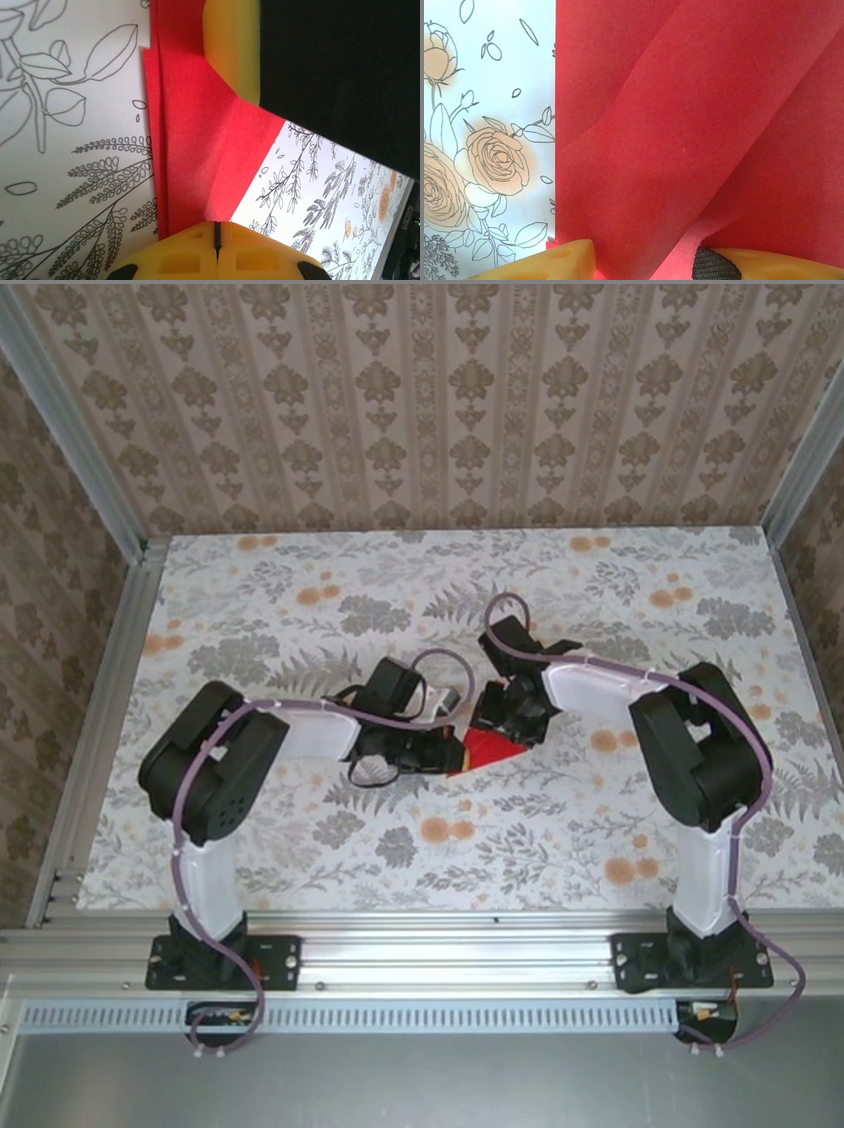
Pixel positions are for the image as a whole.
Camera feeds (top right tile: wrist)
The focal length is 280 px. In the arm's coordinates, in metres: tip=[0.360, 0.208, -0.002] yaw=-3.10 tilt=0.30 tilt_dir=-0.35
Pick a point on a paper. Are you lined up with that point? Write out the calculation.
Paper: at (708, 102)
Where the gripper would land: (657, 250)
Error right in the picture ≈ 0.015 m
Error up in the picture ≈ 0.050 m
Picture right, in the arm's axes = (cos(yaw), sin(yaw)) = (cos(-3.10), sin(-3.10)) = (-0.999, -0.042)
Picture up, in the arm's axes = (-sin(yaw), cos(yaw)) = (0.042, -0.999)
Move = error right · picture right + error up · picture up = 0.015 · (-0.999, -0.042) + 0.050 · (0.042, -0.999) = (-0.013, -0.051) m
New position = tip + move = (0.360, 0.208) + (-0.013, -0.051) = (0.347, 0.157) m
Distance to move = √((-0.013)² + (-0.051)²) = 0.053 m
Lined up (within 0.02 m)? 0.053 ≥ 0.02, so no
